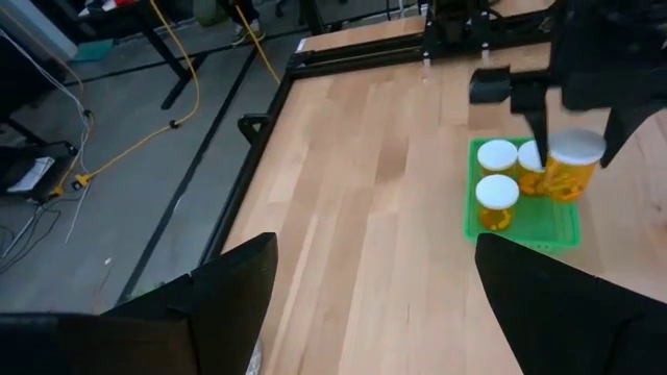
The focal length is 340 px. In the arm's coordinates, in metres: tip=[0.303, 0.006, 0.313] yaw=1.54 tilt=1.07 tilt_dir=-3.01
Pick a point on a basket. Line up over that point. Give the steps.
Basket: pixel (521, 213)
Where the gripper would land: below the picture
Error right in the picture ≈ 0.149 m
Error up in the picture ≈ 0.206 m
Picture right, in the arm's axes = (cos(yaw), sin(yaw)) = (cos(1.54), sin(1.54)) = (0.031, 1.000)
Picture up, in the arm's axes = (-sin(yaw), cos(yaw)) = (-1.000, 0.031)
Move = error right × picture right + error up × picture up = 0.149 × (0.031, 1.000) + 0.206 × (-1.000, 0.031) = (-0.201, 0.155) m
New position = tip + move = (0.303, 0.006) + (-0.201, 0.155) = (0.102, 0.161) m
Distance to move = √((-0.201)² + 0.155²) = 0.254 m
Already lined up (within 0.02 m)? 0.254 ≥ 0.02, so no
